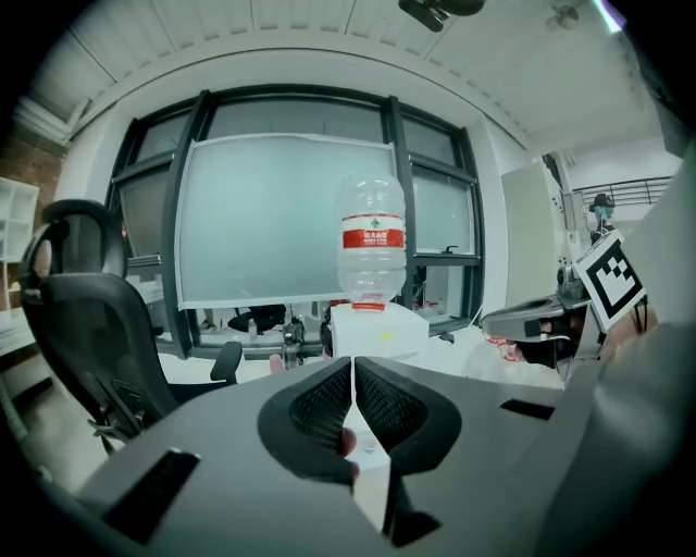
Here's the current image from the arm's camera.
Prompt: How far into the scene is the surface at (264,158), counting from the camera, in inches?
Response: approximately 35.3 inches

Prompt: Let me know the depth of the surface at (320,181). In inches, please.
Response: approximately 39.5 inches

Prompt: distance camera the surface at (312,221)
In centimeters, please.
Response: approximately 102.0 centimeters

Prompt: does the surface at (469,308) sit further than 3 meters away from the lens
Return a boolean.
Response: false

